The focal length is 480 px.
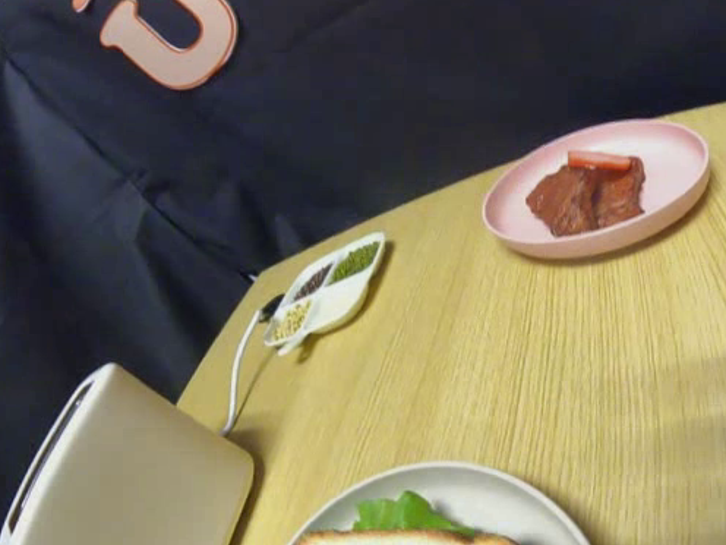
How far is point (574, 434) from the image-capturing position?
0.220 metres

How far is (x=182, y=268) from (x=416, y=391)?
2.825ft

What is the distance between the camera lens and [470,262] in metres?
0.431

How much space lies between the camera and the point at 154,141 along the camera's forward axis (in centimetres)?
94.8

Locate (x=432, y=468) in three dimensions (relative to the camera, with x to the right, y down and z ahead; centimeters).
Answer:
(3.3, 11.4, 22.4)

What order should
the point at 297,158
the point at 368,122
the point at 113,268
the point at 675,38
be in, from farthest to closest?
the point at 113,268
the point at 297,158
the point at 368,122
the point at 675,38

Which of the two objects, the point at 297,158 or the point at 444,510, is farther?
the point at 297,158

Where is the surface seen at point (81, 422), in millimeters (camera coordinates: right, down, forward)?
(-197, 100, 272)

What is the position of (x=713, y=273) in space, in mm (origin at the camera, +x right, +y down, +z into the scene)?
(211, -10, 240)

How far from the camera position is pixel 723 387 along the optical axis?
0.180 meters

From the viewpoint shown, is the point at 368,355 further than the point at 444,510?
Yes

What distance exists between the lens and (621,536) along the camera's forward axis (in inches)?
6.13

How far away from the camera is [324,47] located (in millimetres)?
638

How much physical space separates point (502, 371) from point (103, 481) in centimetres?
28.6

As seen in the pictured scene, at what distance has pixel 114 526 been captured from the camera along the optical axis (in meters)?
0.252

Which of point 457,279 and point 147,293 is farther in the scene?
point 147,293

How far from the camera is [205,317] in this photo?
42.26 inches

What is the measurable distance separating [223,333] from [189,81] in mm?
530

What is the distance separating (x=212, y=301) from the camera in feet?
3.551

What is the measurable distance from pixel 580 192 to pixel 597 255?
6.0cm

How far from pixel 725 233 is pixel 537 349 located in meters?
0.162

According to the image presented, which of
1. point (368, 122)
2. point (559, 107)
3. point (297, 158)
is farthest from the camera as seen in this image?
point (297, 158)

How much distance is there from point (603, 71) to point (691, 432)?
0.508 meters
